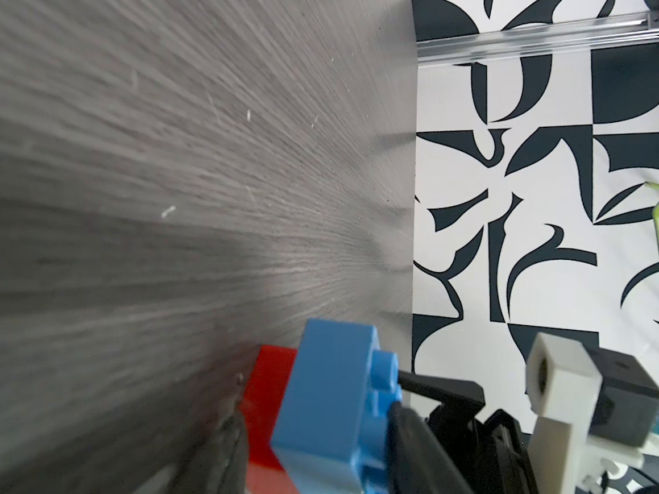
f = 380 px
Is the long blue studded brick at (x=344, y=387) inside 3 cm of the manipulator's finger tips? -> yes
